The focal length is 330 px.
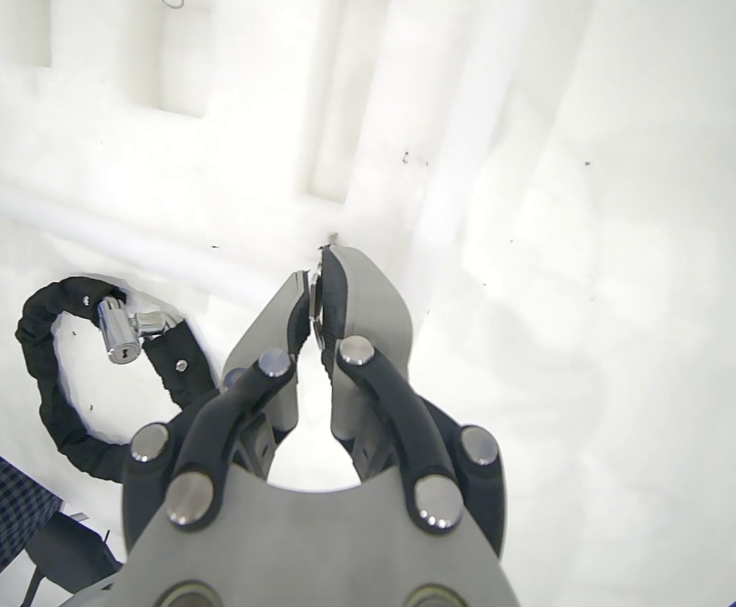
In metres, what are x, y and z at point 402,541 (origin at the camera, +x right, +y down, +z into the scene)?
(0.005, 0.039, 0.058)

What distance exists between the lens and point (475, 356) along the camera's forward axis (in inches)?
7.58

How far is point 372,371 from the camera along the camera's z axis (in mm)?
81

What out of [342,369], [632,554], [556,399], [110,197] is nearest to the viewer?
[342,369]

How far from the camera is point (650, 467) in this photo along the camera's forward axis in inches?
7.82

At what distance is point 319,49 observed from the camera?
115 mm

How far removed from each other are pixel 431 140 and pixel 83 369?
1.106 ft

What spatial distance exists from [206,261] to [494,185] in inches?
5.63

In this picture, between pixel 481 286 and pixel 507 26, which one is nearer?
pixel 507 26

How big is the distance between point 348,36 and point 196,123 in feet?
0.25

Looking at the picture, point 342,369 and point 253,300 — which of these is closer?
point 342,369

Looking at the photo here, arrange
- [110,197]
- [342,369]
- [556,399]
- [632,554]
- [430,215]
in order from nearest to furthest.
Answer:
1. [342,369]
2. [430,215]
3. [110,197]
4. [556,399]
5. [632,554]

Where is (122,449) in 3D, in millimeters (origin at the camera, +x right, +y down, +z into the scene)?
(-231, 139, 290)

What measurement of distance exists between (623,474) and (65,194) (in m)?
0.36

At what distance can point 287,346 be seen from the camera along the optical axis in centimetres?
9.3

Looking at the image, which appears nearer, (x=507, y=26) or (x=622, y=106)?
(x=507, y=26)

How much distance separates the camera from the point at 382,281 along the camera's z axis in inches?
4.27

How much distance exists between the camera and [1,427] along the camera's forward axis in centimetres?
35.1

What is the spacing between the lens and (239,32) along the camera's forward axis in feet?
0.38

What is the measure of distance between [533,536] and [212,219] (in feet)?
0.93

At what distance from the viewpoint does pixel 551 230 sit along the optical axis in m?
0.16

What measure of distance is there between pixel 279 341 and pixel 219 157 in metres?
0.10

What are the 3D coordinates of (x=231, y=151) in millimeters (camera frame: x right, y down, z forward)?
(-62, -68, 137)
